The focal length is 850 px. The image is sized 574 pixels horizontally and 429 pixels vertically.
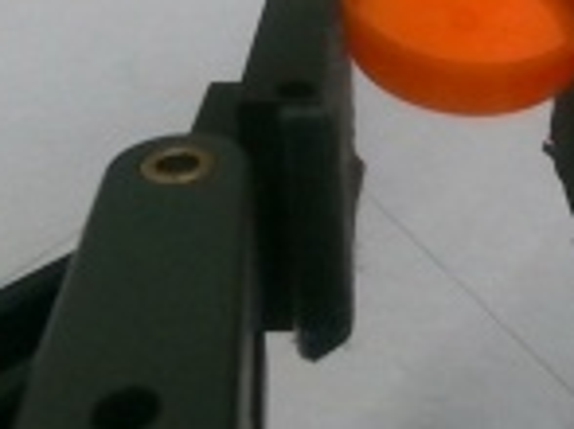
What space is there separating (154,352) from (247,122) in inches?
1.15

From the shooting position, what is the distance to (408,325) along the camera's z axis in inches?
6.44

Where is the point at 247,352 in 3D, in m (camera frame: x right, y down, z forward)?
(-0.003, 0.010, 0.064)

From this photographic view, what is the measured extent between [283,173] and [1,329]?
0.028 metres

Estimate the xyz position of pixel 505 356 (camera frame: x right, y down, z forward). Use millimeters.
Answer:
(41, 27, 159)

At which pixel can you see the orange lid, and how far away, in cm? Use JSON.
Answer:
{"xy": [470, 5], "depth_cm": 10.6}

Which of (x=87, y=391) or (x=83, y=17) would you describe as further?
(x=83, y=17)

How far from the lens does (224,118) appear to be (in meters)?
0.091

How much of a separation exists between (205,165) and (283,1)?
3.2 cm

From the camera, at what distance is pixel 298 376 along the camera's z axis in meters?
0.161

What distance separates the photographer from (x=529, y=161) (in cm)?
17.9

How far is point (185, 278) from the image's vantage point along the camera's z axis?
0.066 meters

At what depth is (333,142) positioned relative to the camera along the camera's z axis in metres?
0.081

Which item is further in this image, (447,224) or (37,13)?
(37,13)

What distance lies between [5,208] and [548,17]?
0.122 meters

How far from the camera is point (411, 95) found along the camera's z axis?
9.9cm

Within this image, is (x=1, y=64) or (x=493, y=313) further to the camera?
(x=1, y=64)

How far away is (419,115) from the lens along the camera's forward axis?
18.7 cm
